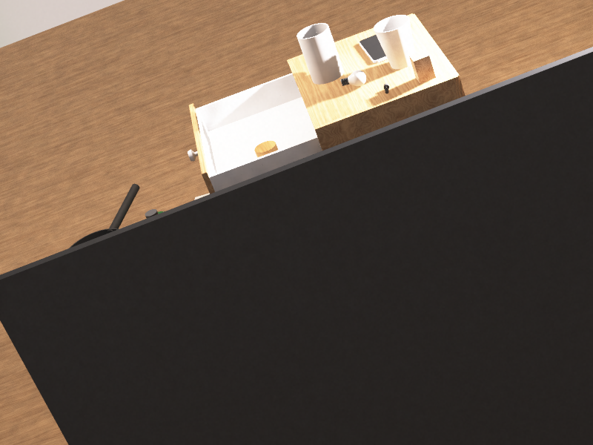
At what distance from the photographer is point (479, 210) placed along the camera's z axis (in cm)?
252.9

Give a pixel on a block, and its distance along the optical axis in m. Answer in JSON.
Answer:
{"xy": [422, 66], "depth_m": 2.620}

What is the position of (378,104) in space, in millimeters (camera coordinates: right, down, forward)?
(172, -247, 2615)

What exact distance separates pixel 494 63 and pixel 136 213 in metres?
1.575

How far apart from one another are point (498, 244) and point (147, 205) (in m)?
2.630

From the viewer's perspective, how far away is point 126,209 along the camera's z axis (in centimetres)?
325.5

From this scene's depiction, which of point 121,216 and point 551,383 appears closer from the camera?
point 551,383

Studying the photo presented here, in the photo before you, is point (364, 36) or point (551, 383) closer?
point (551, 383)

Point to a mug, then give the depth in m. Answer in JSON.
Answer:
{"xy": [320, 53], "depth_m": 2.758}

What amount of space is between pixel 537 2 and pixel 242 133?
2.860m

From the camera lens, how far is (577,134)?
2489 millimetres

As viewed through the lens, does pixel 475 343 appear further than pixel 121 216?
No

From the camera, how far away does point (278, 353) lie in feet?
8.532

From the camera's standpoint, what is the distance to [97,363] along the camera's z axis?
2.535 meters

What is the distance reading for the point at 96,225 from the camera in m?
4.994

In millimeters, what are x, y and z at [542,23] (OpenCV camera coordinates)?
(1035, -838, 5236)

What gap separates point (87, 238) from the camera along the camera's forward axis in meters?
3.215

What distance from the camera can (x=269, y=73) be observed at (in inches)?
225.90

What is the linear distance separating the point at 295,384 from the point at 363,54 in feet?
2.557
